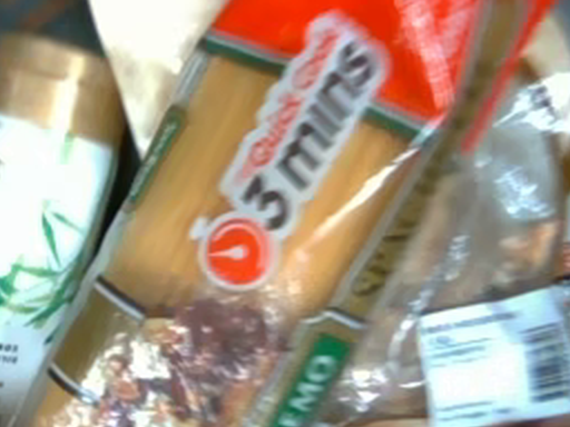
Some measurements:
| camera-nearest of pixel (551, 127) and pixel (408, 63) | Pixel (408, 63). |
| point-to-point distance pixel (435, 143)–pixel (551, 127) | 0.069 m. |
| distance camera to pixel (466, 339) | 0.228 m. |
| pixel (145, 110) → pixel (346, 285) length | 0.084 m. |
